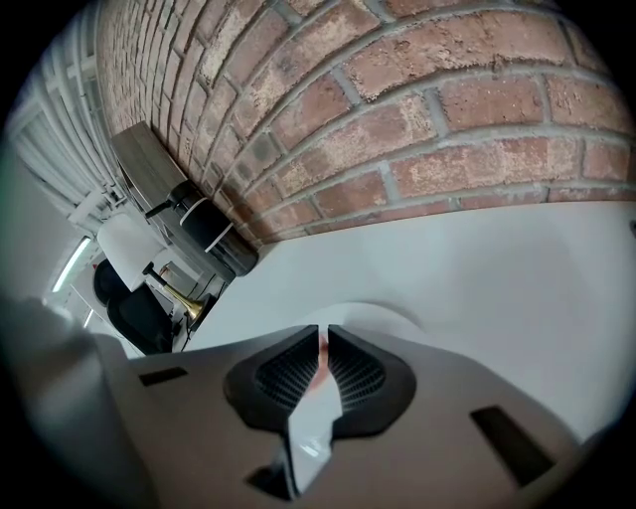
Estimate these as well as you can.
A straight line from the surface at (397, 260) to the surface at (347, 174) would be 12cm long.
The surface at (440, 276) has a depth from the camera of 11cm.
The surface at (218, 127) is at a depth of 19cm.
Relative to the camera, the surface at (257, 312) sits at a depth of 22cm.
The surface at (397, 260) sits 15cm from the camera.
